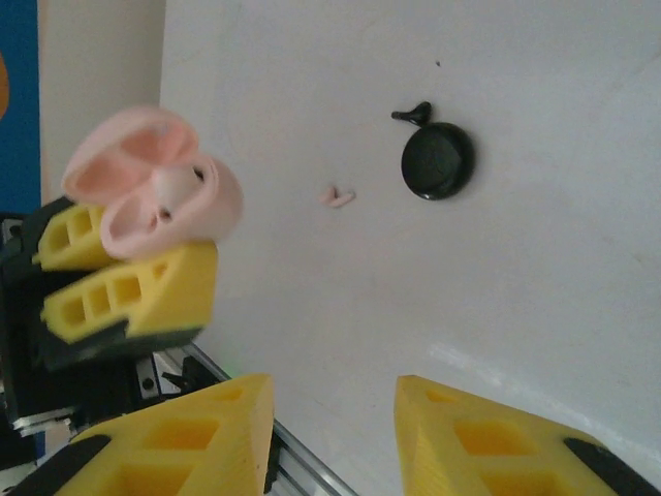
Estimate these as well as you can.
1. Could you estimate how far the spot at x=374, y=281 is from the camera?
[A] 22 cm [B] 32 cm
B
2. I need the actual distance from the spot at x=143, y=24 to the spot at x=246, y=22, not the on-screen one.
[A] 68 cm [B] 108 cm [C] 43 cm [D] 27 cm
D
3. Range to the spot at x=559, y=331?
[A] 13 cm [B] 8 cm [C] 38 cm [D] 23 cm
D
4. Give me the direct distance from the spot at x=217, y=32 to the spot at x=264, y=214.
[A] 95 cm [B] 46 cm [C] 11 cm [D] 22 cm
D
5. What's the 3D distance the spot at x=559, y=331 to the spot at x=374, y=281?
[A] 9 cm [B] 5 cm [C] 20 cm [D] 13 cm
D
6. Quick one: depth of the spot at x=264, y=214?
[A] 21 cm [B] 41 cm [C] 5 cm [D] 11 cm
B
7. What depth does the camera see the spot at x=217, y=32 at?
[A] 70 cm [B] 19 cm [C] 45 cm [D] 29 cm
C
